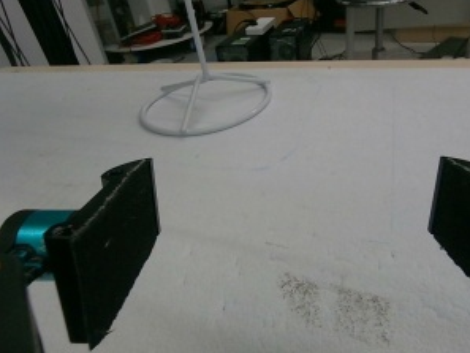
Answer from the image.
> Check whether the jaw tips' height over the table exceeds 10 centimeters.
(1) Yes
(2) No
2
